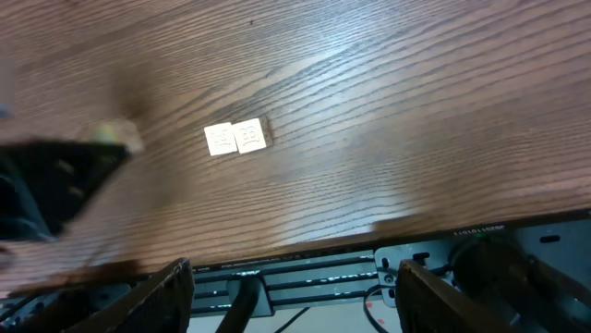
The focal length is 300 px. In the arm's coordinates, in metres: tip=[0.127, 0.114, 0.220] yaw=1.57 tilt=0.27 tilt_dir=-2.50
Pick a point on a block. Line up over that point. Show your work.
Block: at (218, 132)
Going straight down, the gripper lands at: (329, 152)
Gap right in the picture ~ -0.112 m
Gap up in the picture ~ 0.021 m
Picture right, in the arm's axes = (cos(yaw), sin(yaw)) = (cos(1.57), sin(1.57)) = (0.001, 1.000)
Picture up, in the arm's axes = (-sin(yaw), cos(yaw)) = (-1.000, 0.001)
Move = gap right * picture right + gap up * picture up = -0.112 * (0.001, 1.000) + 0.021 * (-1.000, 0.001) = (-0.021, -0.112) m
Target = tip + move = (0.127, 0.114) + (-0.021, -0.112) = (0.106, 0.002) m
Length of the move = sqrt((-0.021)**2 + (-0.112)**2) = 0.114 m
Lined up already (within 0.02 m)? 0.114 >= 0.02, so no
